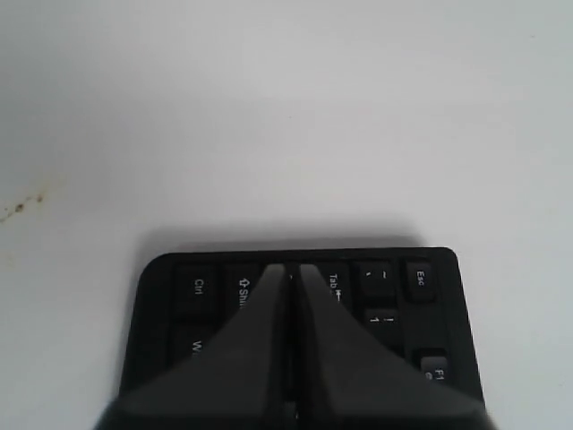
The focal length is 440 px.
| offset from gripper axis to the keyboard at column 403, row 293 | 4.9 centimetres to the right, then 3.1 centimetres down |
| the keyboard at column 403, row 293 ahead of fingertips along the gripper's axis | 6.1 centimetres |
